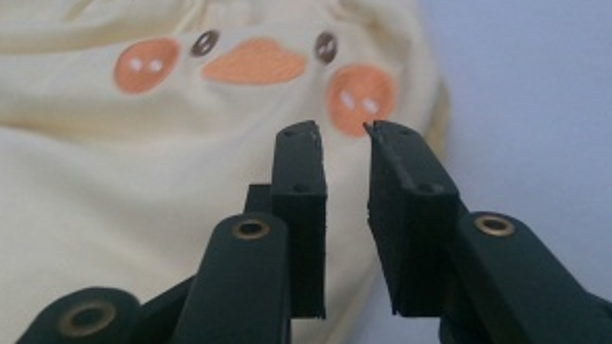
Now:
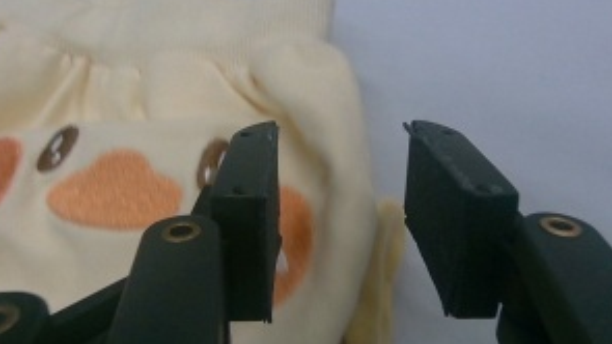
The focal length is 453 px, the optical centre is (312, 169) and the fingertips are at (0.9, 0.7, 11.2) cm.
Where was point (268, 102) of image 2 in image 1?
[355, 15]
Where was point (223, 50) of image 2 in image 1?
out of view
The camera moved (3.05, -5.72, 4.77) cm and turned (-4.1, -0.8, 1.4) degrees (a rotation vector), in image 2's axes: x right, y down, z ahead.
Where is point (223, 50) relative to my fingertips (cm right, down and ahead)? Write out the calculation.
Match in image 1: out of view, so can't triangulate
Depth by eye ≈ 17.7 cm
Right of the camera = (x − centre x) × depth / focal length = (223 − 312) × 17.7 / 453 = -3.5 cm
Down from the camera = (y − centre y) × depth / focal length = (50 − 169) × 17.7 / 453 = -4.6 cm
From the fingertips = (right, down, depth) − fingertips = (-3.5, -4.6, 17.7) − (0.9, 0.7, 11.2) = (-4.4, -5.3, 6.5) cm
Would the fingertips close on that exact spot? no
